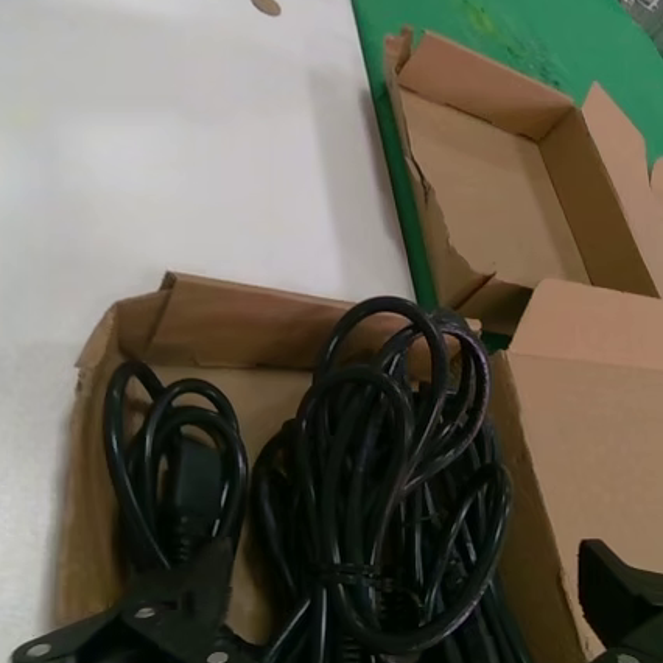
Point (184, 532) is 1.4 inches above the table.
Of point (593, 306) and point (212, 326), point (593, 306) is higher.
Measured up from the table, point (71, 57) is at 0.0 inches.
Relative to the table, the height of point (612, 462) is 2.0 inches.
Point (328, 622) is 2.3 inches above the table.
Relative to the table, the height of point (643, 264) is 1.9 inches.
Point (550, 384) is 2.0 inches above the table.
